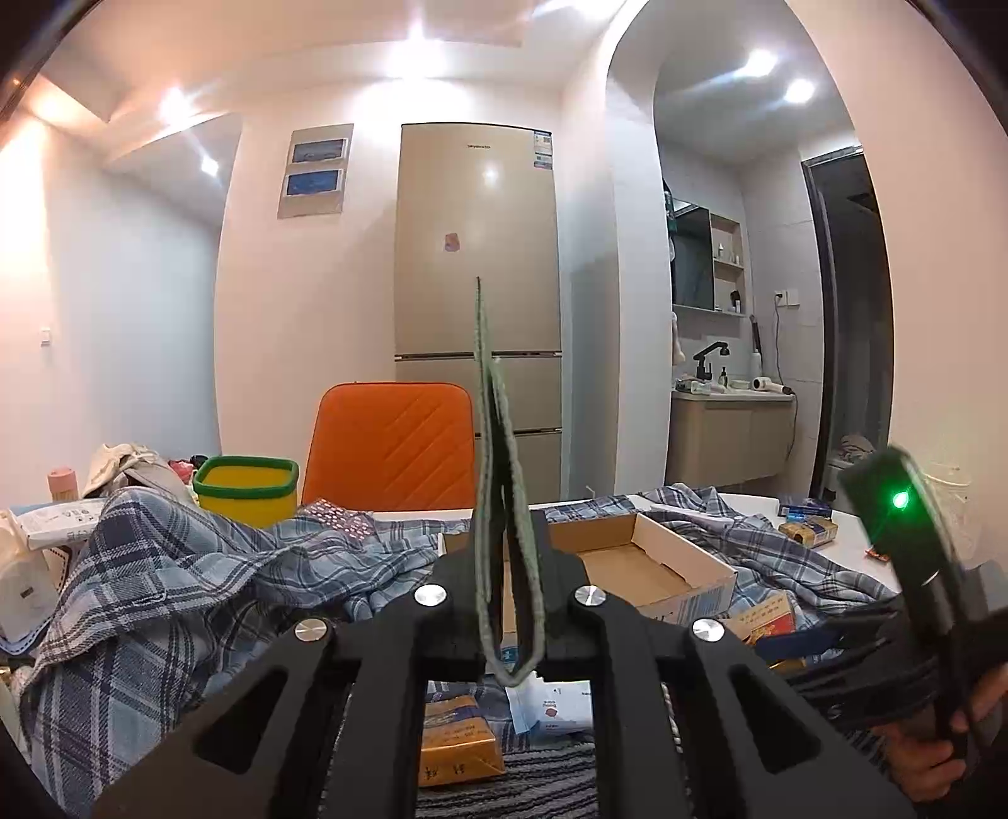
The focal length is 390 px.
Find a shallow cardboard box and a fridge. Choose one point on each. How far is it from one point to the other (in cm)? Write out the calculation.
Shallow cardboard box: pixel (631, 555), depth ≈ 41.5 cm
Fridge: pixel (477, 200), depth ≈ 108.8 cm
Offset across the image ≈ 88.5 cm
Depth offset = 108.8 − 41.5 = 67.3 cm
Total distance = √(offset across the image² + depth offset²) = √(88.5² + 67.3²) = 111.2 cm
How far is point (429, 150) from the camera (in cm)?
102.3
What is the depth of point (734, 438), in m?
1.497
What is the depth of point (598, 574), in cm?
38.1
